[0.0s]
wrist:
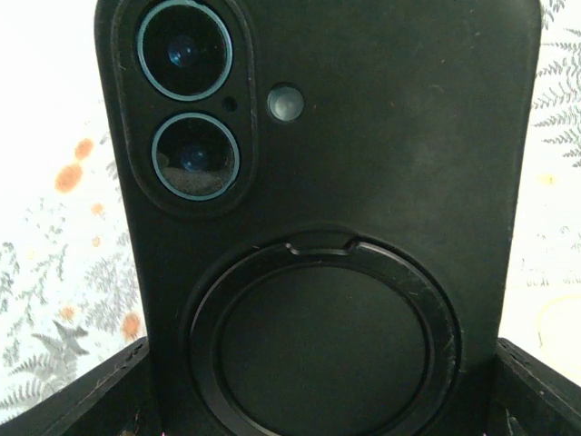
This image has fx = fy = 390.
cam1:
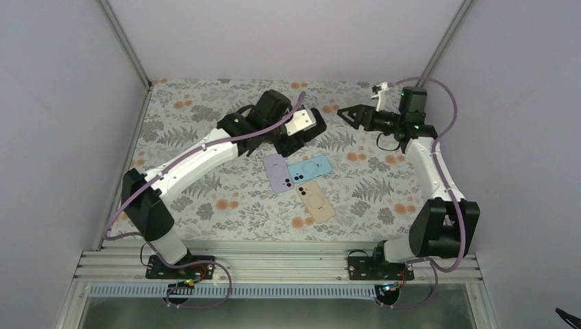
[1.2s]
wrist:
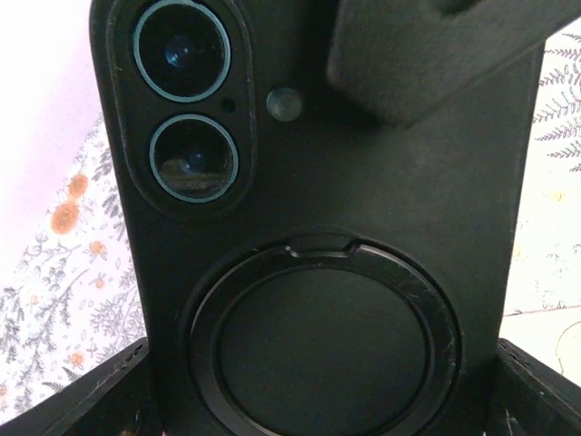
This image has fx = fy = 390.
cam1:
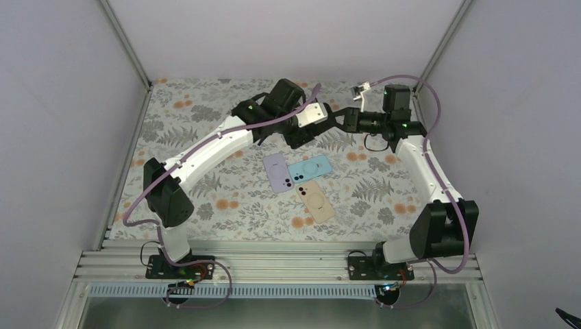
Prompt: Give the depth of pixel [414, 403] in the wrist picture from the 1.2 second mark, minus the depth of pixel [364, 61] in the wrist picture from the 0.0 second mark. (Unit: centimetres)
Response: 2.0

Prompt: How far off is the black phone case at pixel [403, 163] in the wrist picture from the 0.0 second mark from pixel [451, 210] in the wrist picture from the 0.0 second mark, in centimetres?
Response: 1.3

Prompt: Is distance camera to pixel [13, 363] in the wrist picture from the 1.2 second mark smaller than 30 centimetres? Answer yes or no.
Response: No.

